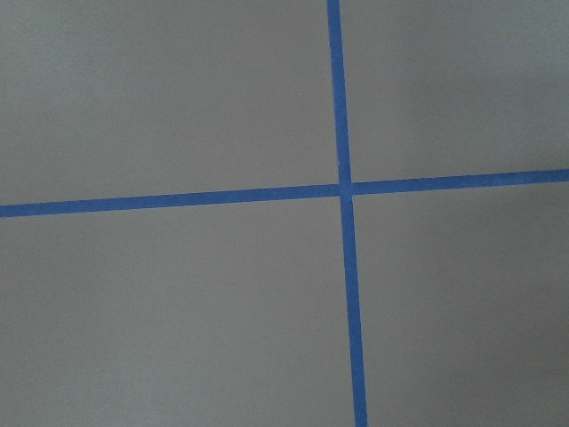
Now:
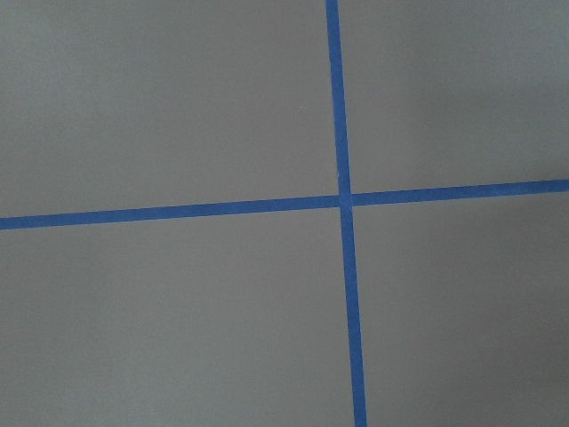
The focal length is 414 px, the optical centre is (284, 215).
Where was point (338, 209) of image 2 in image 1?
[338, 198]
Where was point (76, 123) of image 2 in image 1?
[71, 109]
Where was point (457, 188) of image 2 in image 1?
[458, 177]
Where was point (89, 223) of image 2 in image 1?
[83, 212]
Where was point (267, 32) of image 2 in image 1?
[266, 17]
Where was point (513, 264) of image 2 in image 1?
[514, 254]
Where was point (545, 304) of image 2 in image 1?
[546, 295]
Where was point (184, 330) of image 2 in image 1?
[181, 321]
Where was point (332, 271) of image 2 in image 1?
[331, 261]
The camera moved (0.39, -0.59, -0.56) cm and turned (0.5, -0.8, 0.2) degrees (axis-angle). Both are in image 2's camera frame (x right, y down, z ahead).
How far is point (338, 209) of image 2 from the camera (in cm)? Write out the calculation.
Same point in image 1: (338, 198)
Lens distortion: small
With the camera's turn undone = (338, 198) rotated by (-0.5, 0.8, -0.2) degrees = (344, 201)
Disparity in y = 201 - 209 = -8 px, too small to triangulate
Depth by eye ~ 33.3 cm
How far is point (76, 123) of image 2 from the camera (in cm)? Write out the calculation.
Same point in image 1: (71, 109)
Lens distortion: small
With the camera's turn undone = (71, 109) rotated by (-0.5, 0.8, -0.2) degrees = (78, 114)
Disparity in y = 114 - 123 = -9 px, too small to triangulate
Depth by eye ~ 34.6 cm
